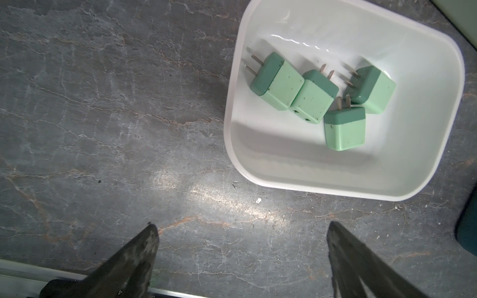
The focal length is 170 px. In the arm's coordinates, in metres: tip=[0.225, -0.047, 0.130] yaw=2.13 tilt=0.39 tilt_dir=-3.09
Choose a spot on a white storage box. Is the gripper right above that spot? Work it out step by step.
White storage box: at (387, 160)
Where the gripper would land: (221, 174)
Error right in the picture ≈ 0.224 m
Error up in the picture ≈ 0.012 m
Picture right, in the arm's axes = (cos(yaw), sin(yaw)) = (cos(2.13), sin(2.13)) = (-0.531, 0.848)
Picture up, in the arm's axes = (-sin(yaw), cos(yaw)) = (-0.848, -0.531)
Move = error right × picture right + error up × picture up = 0.224 × (-0.531, 0.848) + 0.012 × (-0.848, -0.531) = (-0.129, 0.184) m
New position = tip + move = (0.225, -0.047) + (-0.129, 0.184) = (0.096, 0.137) m
Distance to move = √((-0.129)² + 0.184²) = 0.225 m
Lined up (within 0.02 m)? 0.225 ≥ 0.02, so no
